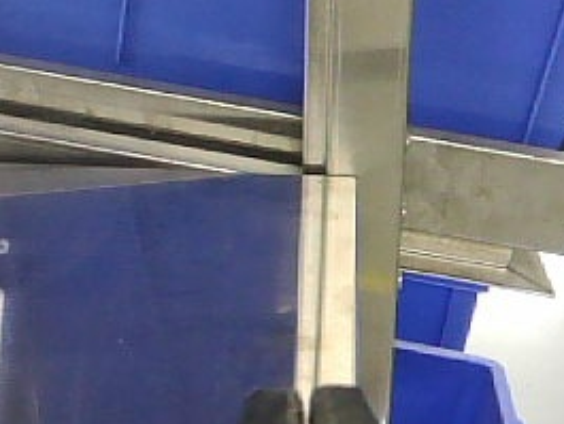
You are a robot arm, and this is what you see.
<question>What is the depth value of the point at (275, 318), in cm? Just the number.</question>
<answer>48.9</answer>
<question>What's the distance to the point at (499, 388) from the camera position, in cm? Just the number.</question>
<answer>120.8</answer>
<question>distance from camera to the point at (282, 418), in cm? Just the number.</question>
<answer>10.7</answer>
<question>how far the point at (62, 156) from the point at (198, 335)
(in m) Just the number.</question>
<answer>0.260</answer>
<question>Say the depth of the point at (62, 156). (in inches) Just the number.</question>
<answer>27.1</answer>
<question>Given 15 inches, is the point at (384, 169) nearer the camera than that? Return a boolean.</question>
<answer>False</answer>
